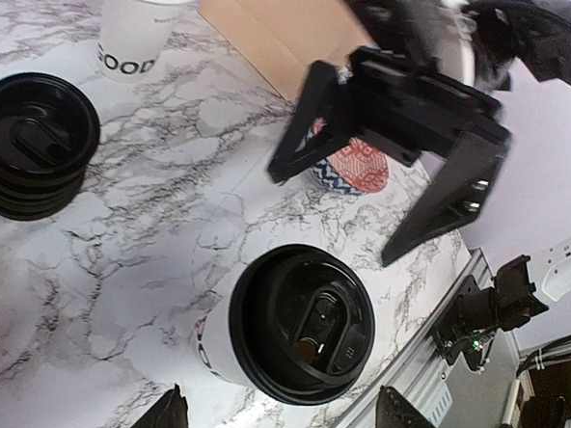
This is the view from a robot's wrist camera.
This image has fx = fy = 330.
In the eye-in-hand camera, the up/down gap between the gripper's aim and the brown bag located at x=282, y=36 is 17 centimetres up.
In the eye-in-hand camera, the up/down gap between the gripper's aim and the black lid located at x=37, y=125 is 9 centimetres up.
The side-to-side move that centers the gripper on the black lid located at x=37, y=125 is 16 centimetres left.
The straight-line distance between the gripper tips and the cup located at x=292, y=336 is 5 centimetres.
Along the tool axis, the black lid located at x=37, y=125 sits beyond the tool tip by 12 centimetres.
